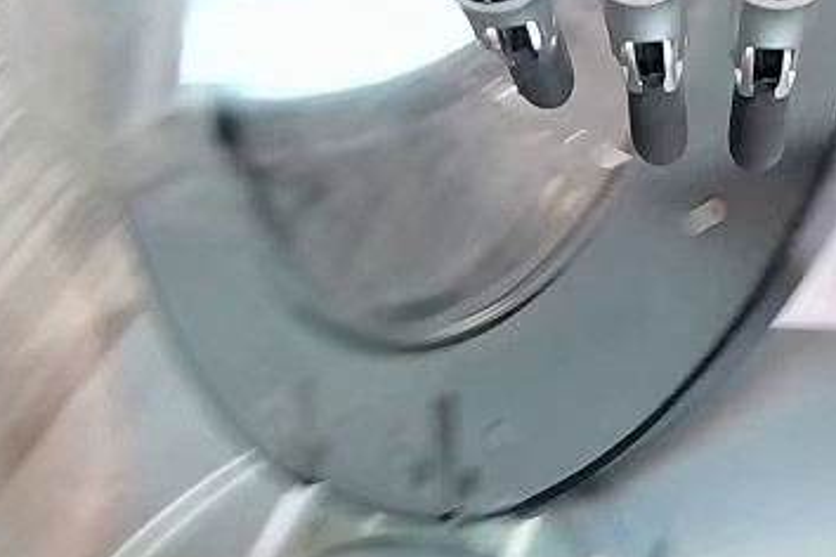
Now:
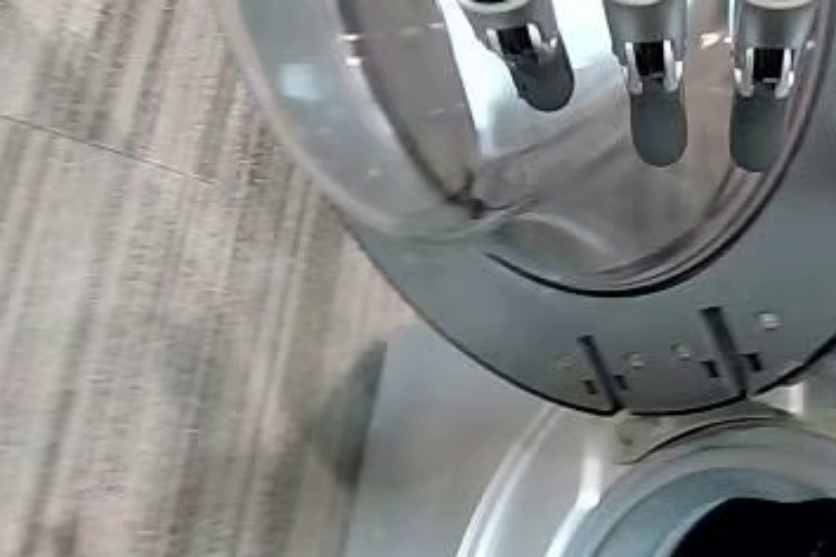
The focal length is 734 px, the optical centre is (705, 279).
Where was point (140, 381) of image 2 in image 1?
out of view
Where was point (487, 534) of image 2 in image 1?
out of view
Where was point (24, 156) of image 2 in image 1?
out of view
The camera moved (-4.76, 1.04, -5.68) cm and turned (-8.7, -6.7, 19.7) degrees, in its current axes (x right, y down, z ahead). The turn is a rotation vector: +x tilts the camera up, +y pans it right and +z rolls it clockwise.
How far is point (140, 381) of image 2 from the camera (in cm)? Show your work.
Same point in image 1: out of view, so can't triangulate
Depth by eye ≈ 52.3 cm
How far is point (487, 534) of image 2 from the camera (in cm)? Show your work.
Same point in image 1: out of view, so can't triangulate
Depth by eye ≈ 47.1 cm
